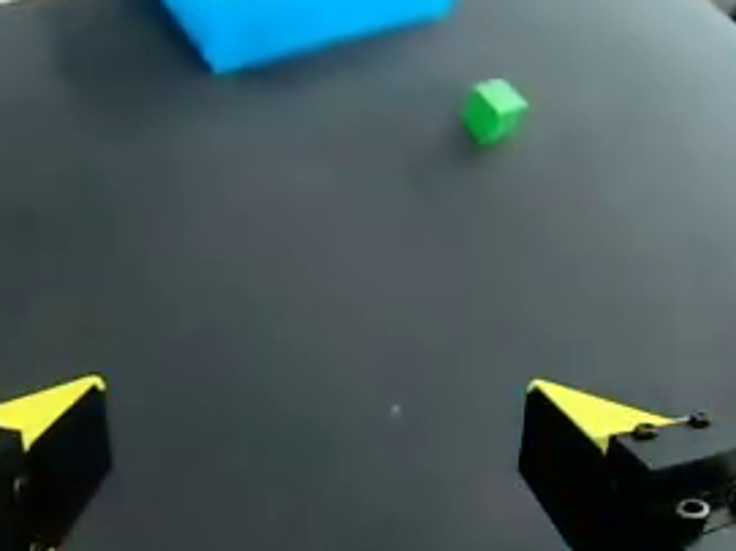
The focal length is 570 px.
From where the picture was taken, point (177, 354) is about 25.8 centimeters away.
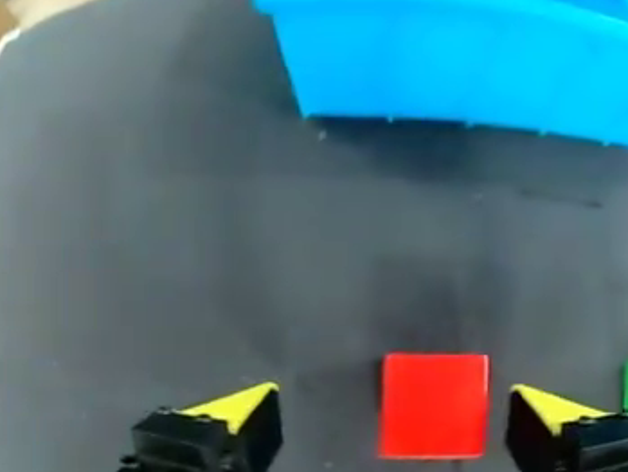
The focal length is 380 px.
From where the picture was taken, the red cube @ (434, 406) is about 9.2 centimeters away.
